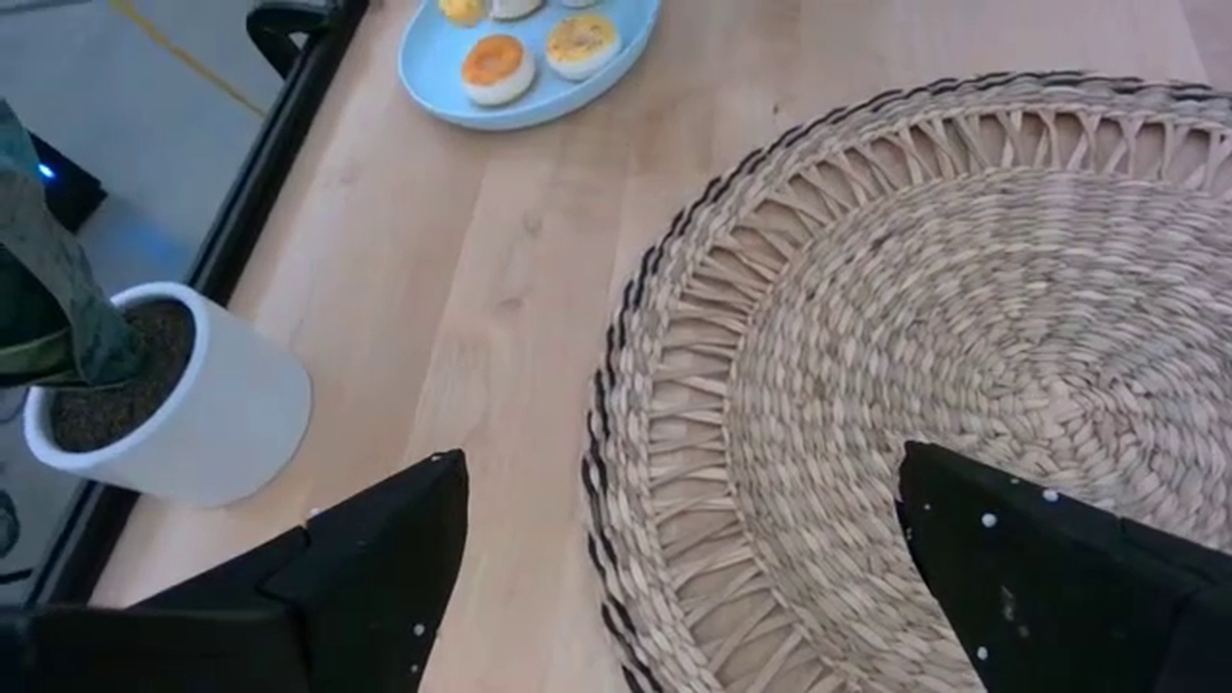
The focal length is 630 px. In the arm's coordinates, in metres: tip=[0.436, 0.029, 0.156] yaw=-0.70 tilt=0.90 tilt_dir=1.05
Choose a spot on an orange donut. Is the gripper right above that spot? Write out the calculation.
Orange donut: at (493, 58)
Where the gripper would land: (736, 602)
Gap right in the image ≈ -0.125 m
Gap up in the image ≈ 0.331 m
Image right, in the arm's axes = (cos(yaw), sin(yaw)) = (cos(-0.70), sin(-0.70)) = (0.765, -0.644)
Image up, in the arm's axes = (-sin(yaw), cos(yaw)) = (0.644, 0.765)
Move = gap right × image right + gap up × image up = -0.125 × (0.765, -0.644) + 0.331 × (0.644, 0.765) = (0.118, 0.334) m
Goal = tip + move = (0.436, 0.029) + (0.118, 0.334) = (0.554, 0.363) m
Distance to move = √(0.118² + 0.334²) = 0.354 m
Lined up (within 0.02 m)? 0.354 ≥ 0.02, so no
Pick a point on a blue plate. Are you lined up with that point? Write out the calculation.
Blue plate: at (437, 41)
Where the gripper would land: (736, 602)
Gap right in the image ≈ -0.177 m
Gap up in the image ≈ 0.381 m
Image right, in the arm's axes = (cos(yaw), sin(yaw)) = (cos(-0.70), sin(-0.70)) = (0.765, -0.644)
Image up, in the arm's axes = (-sin(yaw), cos(yaw)) = (0.644, 0.765)
Move = gap right × image right + gap up × image up = -0.177 × (0.765, -0.644) + 0.381 × (0.644, 0.765) = (0.110, 0.405) m
Goal = tip + move = (0.436, 0.029) + (0.110, 0.405) = (0.546, 0.434) m
Distance to move = √(0.110² + 0.405²) = 0.420 m
Lined up (within 0.02 m)? 0.420 ≥ 0.02, so no
